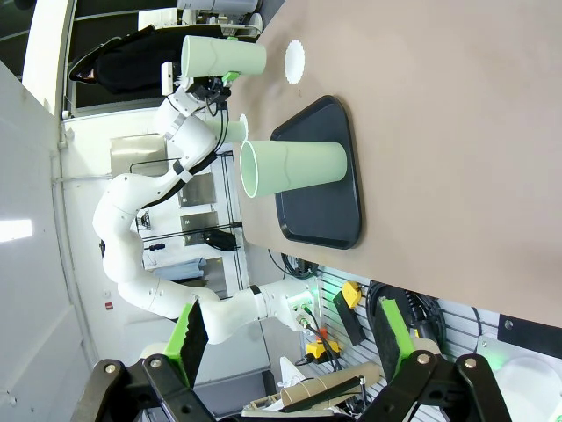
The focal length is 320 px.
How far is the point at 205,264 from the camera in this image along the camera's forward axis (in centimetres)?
411.6

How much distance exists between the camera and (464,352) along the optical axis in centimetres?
47.6

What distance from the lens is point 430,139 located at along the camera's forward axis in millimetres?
339

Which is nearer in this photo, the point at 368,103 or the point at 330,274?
the point at 368,103

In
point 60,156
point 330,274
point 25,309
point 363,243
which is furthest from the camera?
point 60,156

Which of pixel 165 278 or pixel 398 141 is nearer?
pixel 398 141

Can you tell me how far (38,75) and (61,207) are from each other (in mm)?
1782

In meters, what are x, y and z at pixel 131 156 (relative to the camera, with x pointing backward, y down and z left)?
(-3.861, -0.817, 2.054)

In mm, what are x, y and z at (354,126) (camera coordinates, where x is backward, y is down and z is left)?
(-474, -143, -107)

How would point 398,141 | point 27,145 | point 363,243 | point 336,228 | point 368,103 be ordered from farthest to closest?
point 27,145, point 336,228, point 363,243, point 368,103, point 398,141

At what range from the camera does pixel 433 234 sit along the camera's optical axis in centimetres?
35.8

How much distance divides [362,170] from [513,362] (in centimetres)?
38.9

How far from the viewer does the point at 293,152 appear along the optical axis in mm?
465

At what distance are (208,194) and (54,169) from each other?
7.032ft

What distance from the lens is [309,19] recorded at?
0.529m

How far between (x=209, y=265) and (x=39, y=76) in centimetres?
345.7

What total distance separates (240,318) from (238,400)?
4537 millimetres

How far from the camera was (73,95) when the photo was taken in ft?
11.587

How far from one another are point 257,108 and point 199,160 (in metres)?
0.220

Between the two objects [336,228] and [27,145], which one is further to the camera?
[27,145]

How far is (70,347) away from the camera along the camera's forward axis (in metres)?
2.973

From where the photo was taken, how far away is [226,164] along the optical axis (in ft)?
13.983

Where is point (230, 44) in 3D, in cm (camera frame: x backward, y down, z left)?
(-58.1, -35.6, 11.3)
